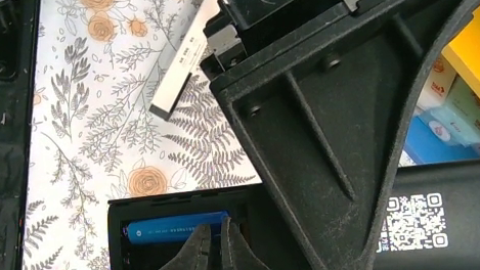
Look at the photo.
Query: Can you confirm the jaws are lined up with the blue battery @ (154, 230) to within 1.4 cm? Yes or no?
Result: No.
